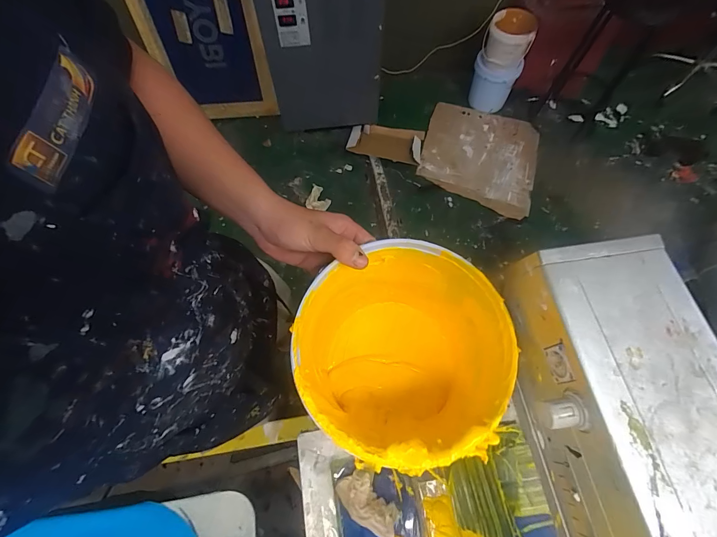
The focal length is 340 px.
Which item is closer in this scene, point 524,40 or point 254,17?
point 254,17

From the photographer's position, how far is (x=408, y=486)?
17.66 inches

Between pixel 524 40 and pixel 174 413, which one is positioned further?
pixel 524 40

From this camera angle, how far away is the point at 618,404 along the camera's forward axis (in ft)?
0.762

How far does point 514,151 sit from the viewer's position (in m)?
1.944

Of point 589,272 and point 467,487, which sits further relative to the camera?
point 467,487

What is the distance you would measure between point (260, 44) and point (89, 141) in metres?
1.767

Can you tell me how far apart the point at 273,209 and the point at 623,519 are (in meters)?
0.366

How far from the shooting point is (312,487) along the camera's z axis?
438 mm

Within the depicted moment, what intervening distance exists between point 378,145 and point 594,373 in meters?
1.757

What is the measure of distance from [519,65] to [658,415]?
81.02 inches

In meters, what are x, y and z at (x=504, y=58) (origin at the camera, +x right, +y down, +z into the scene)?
(0.766, -1.105, 1.788)

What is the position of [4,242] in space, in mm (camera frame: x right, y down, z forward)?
(-174, -13, 168)

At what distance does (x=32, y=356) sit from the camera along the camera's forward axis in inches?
7.46

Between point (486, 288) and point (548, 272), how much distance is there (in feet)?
0.221

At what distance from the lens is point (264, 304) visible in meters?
0.597

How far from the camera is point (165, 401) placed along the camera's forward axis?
1.018 feet

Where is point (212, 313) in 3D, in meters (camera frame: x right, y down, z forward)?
(-0.150, 0.046, 0.350)

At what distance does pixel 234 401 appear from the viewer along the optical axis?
0.496 m

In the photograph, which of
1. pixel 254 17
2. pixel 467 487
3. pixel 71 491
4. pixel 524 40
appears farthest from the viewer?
pixel 524 40

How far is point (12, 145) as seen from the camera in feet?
0.552

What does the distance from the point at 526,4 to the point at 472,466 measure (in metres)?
2.464

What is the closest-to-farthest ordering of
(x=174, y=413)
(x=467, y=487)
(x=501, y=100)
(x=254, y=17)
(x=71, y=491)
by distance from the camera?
1. (x=71, y=491)
2. (x=174, y=413)
3. (x=467, y=487)
4. (x=254, y=17)
5. (x=501, y=100)
